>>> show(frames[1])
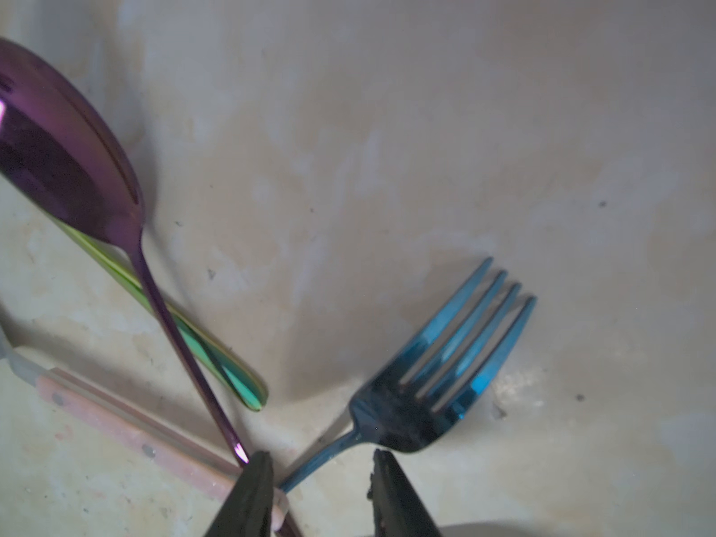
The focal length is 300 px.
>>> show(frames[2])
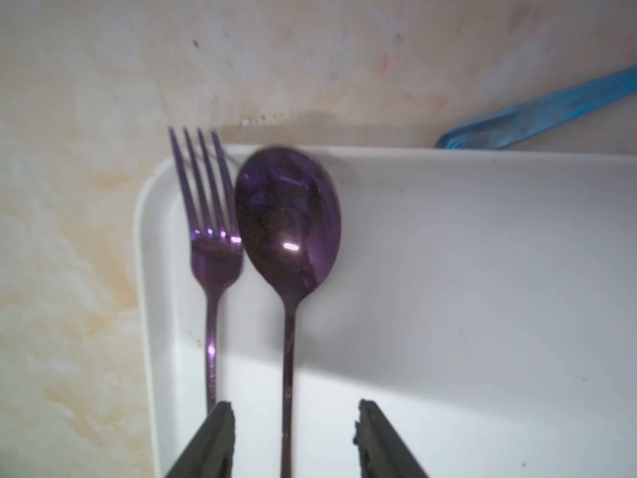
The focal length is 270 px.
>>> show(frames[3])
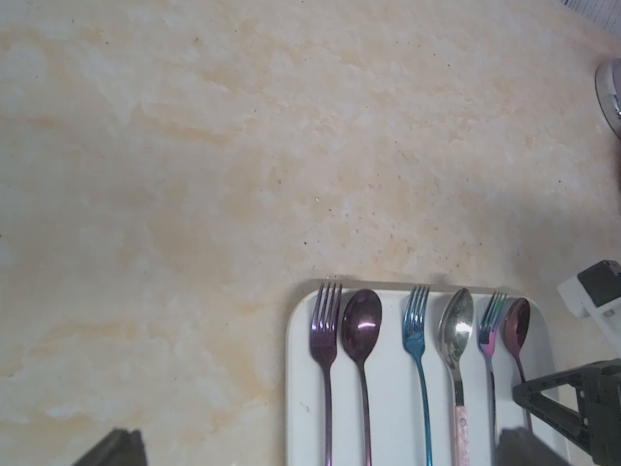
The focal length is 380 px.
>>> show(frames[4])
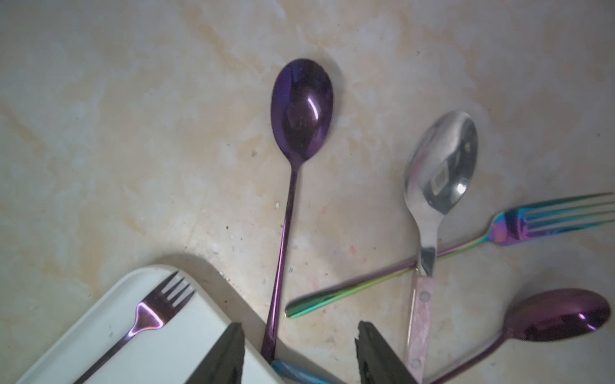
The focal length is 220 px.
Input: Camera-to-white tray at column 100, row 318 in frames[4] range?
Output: That's 160 mm.
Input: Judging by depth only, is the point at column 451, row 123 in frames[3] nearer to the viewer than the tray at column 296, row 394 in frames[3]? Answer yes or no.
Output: No.
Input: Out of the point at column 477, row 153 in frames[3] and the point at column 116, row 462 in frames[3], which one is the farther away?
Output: The point at column 477, row 153 in frames[3] is the more distant one.
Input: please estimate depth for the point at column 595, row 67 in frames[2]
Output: Depth: 85 mm.
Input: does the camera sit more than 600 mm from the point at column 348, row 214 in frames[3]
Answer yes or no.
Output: No.
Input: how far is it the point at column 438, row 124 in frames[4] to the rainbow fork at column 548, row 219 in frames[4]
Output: About 97 mm apart.
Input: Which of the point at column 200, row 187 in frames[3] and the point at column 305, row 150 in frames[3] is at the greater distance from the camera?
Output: The point at column 305, row 150 in frames[3] is farther.
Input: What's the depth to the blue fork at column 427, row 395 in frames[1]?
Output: I'd estimate 89 mm.
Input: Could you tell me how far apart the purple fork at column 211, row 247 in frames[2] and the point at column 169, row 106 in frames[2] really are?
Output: approx 55 mm
